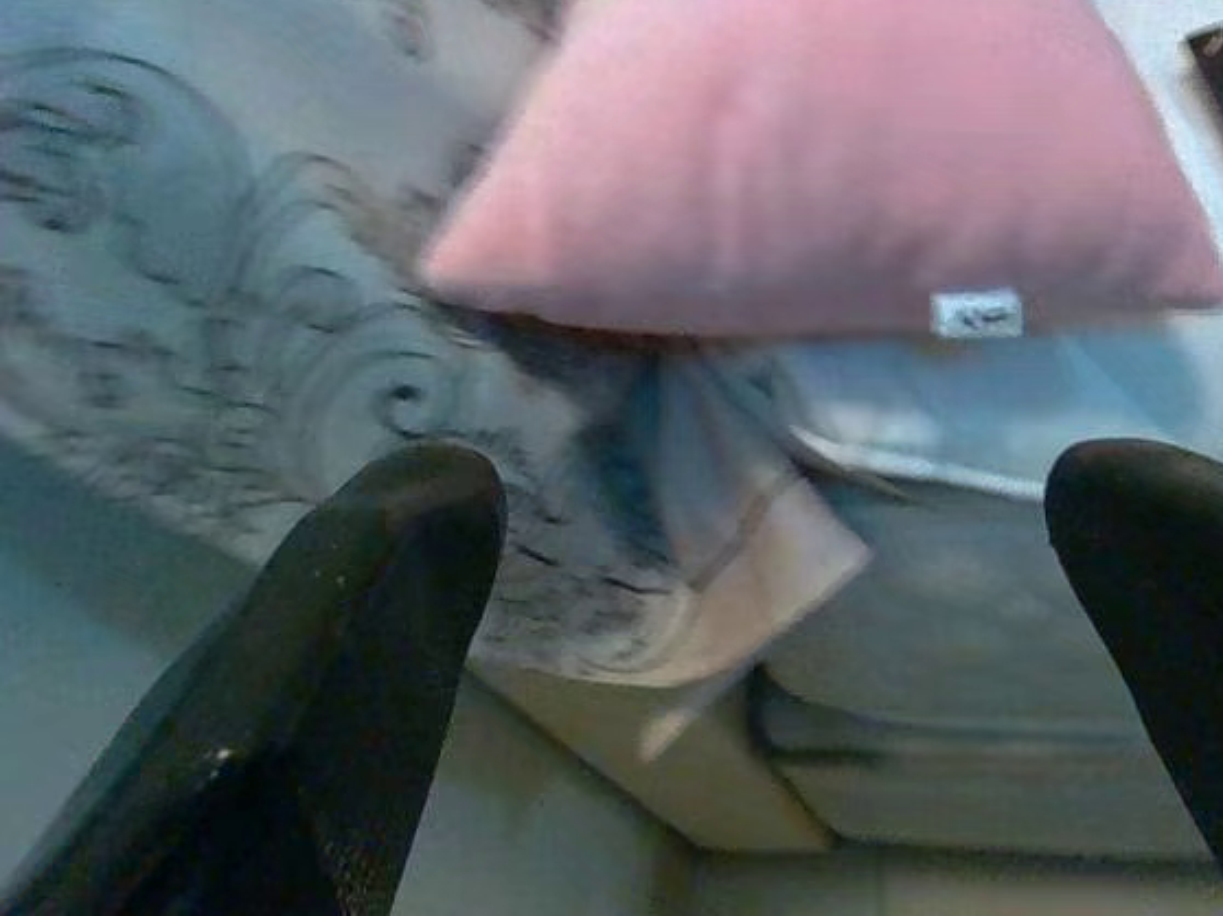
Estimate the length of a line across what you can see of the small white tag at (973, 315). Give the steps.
Physical size ≈ 3.4 cm
Endpoints: (932, 317), (1021, 313)
Apparent size = √((1021 - 932)² + (317 - 313)²) = 89 px
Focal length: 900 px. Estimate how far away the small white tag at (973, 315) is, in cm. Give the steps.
Distance = focal length · physical size / apparent size = 900 · 3.4 / 89 = 34.4 cm
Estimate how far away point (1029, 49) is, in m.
0.34
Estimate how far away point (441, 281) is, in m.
0.34
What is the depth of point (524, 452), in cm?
36.4
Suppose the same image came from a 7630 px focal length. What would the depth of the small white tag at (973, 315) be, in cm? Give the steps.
Distance = focal length · physical size / apparent size = 7630 · 3.4 / 89 = 291.5 cm
